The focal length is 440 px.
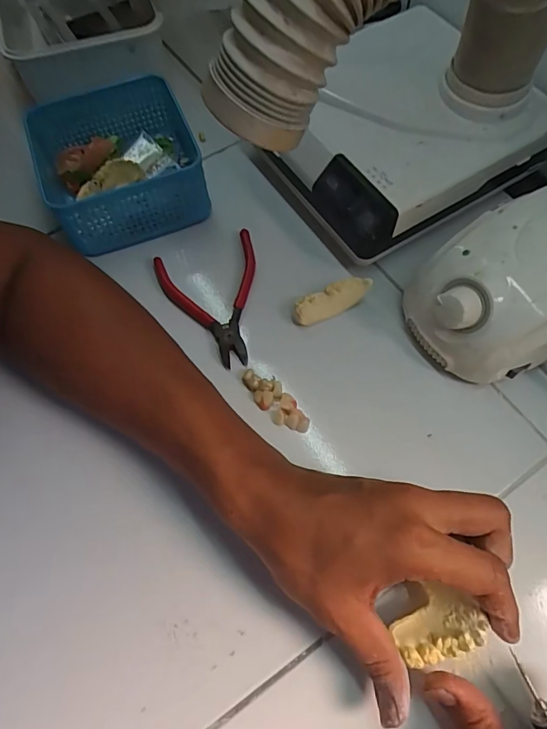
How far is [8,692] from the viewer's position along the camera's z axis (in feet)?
0.855

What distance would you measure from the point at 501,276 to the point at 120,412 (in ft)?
0.871

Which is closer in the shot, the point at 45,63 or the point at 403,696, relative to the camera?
the point at 403,696

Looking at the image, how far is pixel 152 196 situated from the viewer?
1.133ft

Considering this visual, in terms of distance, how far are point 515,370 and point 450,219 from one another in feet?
0.466

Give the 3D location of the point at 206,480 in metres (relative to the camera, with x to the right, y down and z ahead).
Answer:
(-0.041, 0.070, 0.263)

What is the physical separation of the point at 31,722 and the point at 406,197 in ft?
1.378

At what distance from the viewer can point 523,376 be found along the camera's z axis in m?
0.330

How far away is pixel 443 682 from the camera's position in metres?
0.233

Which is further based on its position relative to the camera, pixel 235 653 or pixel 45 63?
pixel 45 63

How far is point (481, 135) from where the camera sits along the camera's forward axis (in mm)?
337

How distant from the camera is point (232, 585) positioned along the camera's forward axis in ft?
0.926

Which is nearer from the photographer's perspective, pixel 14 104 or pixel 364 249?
pixel 364 249

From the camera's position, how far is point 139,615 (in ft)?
0.911

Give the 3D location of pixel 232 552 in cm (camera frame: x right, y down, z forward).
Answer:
(-2.7, 12.4, 28.8)

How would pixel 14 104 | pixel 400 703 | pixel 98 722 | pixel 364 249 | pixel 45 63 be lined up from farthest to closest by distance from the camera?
pixel 14 104 > pixel 45 63 > pixel 364 249 > pixel 98 722 > pixel 400 703

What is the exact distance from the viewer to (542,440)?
317 millimetres

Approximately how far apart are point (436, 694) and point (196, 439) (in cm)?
18.8

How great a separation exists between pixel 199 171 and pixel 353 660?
36.1cm

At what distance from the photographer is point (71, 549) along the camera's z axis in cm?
29.2

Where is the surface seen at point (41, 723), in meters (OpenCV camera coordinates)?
(-0.136, 0.211, 0.256)

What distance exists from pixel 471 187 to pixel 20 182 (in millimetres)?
433

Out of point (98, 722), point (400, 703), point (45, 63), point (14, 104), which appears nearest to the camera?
point (400, 703)
